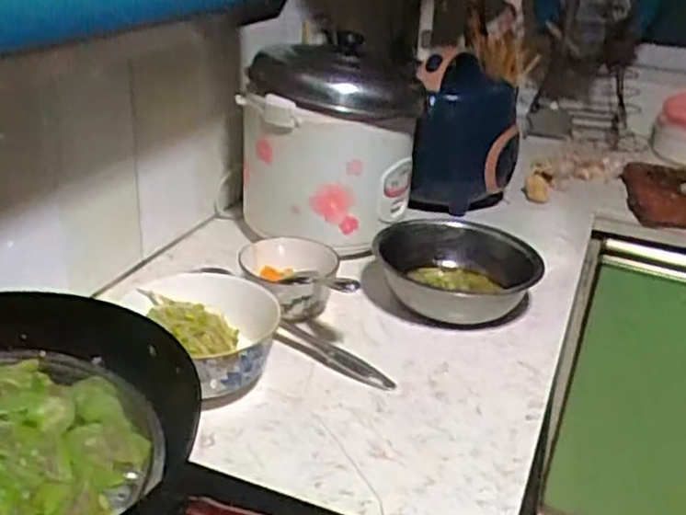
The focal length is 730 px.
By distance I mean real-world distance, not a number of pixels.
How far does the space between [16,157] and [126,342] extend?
0.923 ft

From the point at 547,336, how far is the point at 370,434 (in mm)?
302

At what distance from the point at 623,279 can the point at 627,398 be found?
247 millimetres

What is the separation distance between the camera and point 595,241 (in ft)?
4.393

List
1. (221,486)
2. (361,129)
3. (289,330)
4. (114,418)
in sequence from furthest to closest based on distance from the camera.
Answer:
(361,129), (289,330), (221,486), (114,418)

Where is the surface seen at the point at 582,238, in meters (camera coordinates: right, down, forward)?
(0.410, -0.032, 1.252)

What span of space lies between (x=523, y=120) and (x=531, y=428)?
3.865ft

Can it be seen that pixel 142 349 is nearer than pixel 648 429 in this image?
Yes

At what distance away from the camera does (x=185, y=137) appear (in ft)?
3.618

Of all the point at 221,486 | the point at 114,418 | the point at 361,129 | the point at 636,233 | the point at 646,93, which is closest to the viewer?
the point at 114,418

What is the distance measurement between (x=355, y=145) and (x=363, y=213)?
0.348ft

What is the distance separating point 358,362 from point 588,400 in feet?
2.550

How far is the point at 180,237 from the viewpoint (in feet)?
3.745

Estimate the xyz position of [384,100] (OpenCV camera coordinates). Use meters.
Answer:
(0.058, -0.219, 1.019)

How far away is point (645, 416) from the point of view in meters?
1.445

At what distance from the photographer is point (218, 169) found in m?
1.170

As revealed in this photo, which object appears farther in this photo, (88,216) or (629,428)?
(629,428)

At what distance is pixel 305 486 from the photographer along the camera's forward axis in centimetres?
67.6

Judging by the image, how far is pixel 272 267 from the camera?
3.222 ft

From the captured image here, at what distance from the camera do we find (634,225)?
1346 mm

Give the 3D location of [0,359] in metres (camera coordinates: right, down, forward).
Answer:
(-0.296, 0.088, 0.632)

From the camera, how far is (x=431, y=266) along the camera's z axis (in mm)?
1047

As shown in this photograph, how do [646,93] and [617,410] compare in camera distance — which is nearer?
[617,410]
